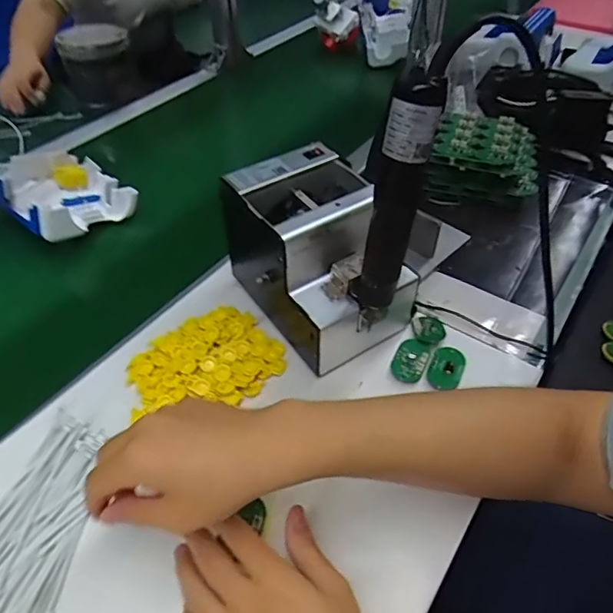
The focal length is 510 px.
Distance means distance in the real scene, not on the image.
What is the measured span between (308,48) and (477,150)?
0.57 meters

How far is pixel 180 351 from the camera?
52.2 centimetres

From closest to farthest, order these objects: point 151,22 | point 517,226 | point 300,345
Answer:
point 300,345, point 517,226, point 151,22

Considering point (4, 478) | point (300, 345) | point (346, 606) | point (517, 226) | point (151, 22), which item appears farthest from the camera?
point (151, 22)

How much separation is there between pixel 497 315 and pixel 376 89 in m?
0.70

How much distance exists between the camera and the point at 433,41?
784 millimetres

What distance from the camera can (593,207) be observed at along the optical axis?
721 mm

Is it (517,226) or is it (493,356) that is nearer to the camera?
(493,356)

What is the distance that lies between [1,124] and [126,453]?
31.11 inches

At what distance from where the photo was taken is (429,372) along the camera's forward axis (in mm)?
516

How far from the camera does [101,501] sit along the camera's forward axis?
0.35 metres

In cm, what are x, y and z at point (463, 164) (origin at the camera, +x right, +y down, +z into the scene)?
(21.2, -19.3, 68.7)

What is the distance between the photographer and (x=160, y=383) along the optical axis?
50.3 cm

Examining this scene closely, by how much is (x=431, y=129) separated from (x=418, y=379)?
0.815 feet

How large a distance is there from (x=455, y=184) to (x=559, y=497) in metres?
0.45

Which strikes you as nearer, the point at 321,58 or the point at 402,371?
the point at 402,371

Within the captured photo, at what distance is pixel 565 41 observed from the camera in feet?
3.57

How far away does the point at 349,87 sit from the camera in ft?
3.71

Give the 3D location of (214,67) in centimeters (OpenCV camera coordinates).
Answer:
(-18.1, -47.1, 100.3)

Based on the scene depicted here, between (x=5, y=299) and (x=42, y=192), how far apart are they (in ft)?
0.68

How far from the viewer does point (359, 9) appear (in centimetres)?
104.9

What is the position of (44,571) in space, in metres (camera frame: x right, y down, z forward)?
(-0.200, 0.202, 0.387)
